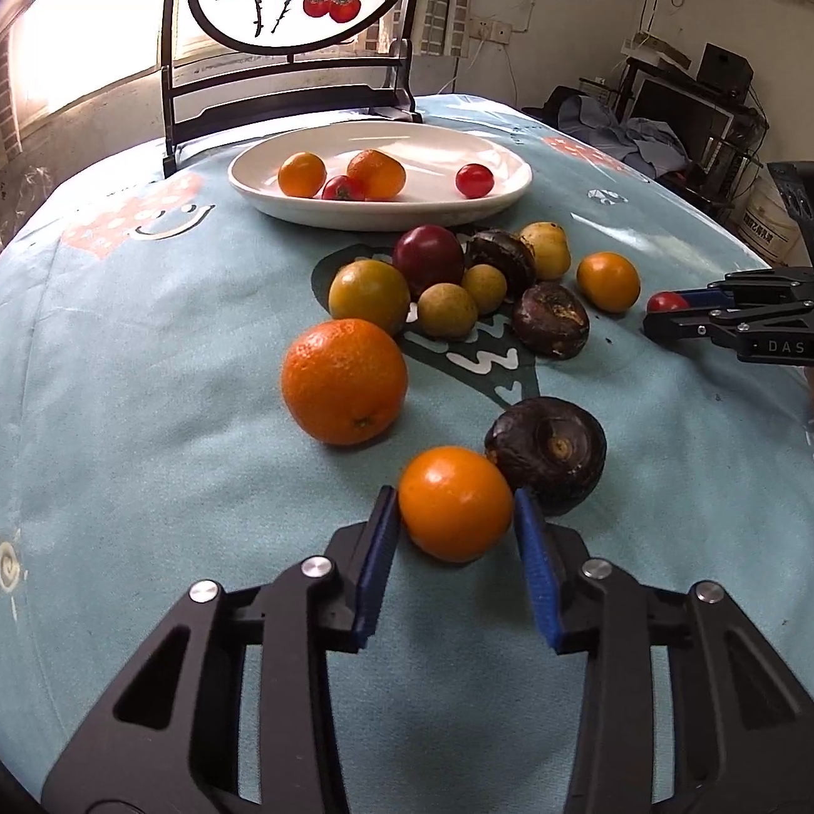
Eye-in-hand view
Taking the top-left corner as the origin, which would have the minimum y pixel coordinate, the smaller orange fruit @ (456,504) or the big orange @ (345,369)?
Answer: the big orange
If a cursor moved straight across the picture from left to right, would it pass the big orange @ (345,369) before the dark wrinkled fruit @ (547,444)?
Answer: yes
